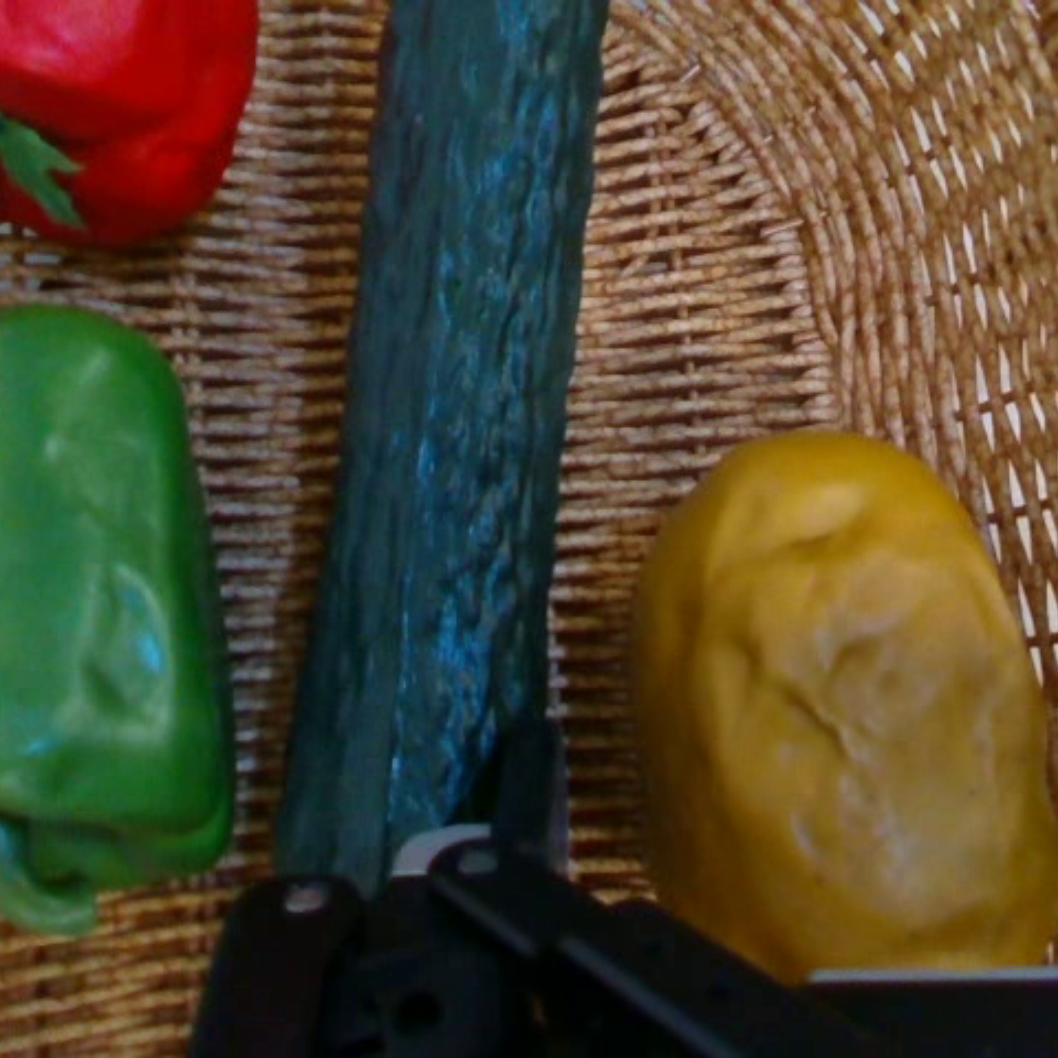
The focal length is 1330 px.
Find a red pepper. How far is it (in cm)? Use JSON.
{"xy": [71, 120], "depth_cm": 20.3}
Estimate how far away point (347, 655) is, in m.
0.19
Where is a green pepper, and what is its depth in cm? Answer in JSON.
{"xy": [67, 770], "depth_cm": 16.6}
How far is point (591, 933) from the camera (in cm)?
11.3
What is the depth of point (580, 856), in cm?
22.9
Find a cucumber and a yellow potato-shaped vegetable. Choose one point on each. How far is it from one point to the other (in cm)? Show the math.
Cucumber: pixel (424, 660), depth ≈ 18.7 cm
Yellow potato-shaped vegetable: pixel (836, 693), depth ≈ 18.1 cm
Offset across the image ≈ 5.7 cm
Depth offset = 18.7 - 18.1 = 0.6 cm
Straight-line distance = sqrt(offset across the image^2 + depth offset^2) = sqrt(5.7^2 + 0.6^2) = 5.7 cm
